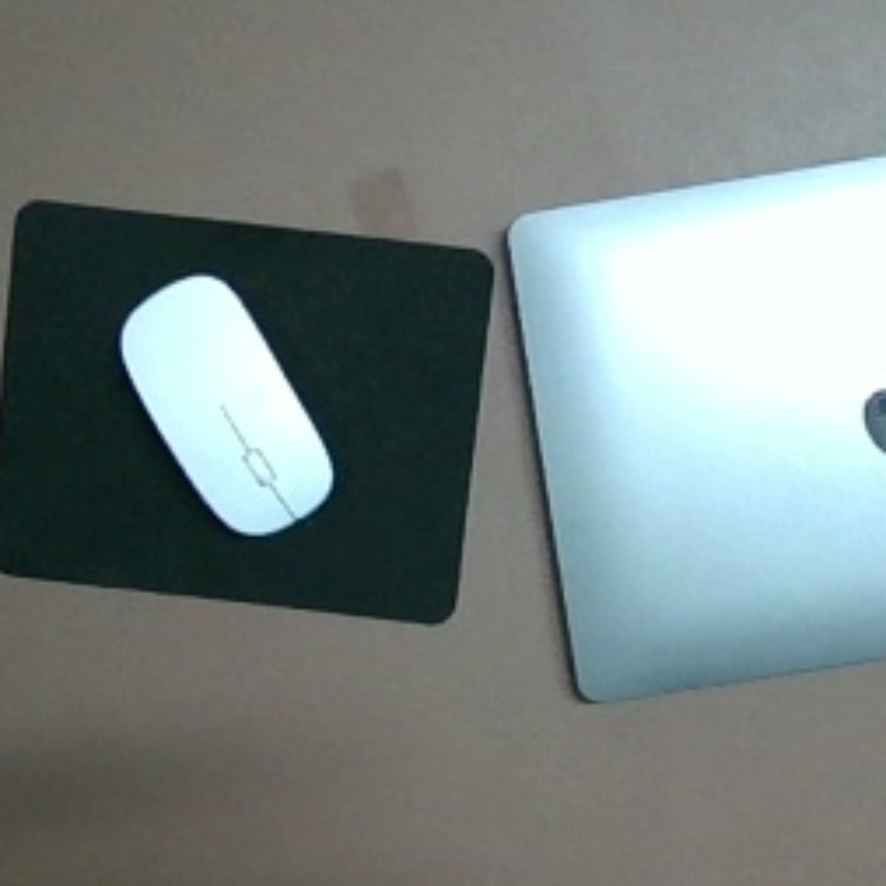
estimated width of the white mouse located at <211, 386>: 0.057 meters
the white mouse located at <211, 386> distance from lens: 0.566 meters
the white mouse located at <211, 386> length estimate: 0.109 meters
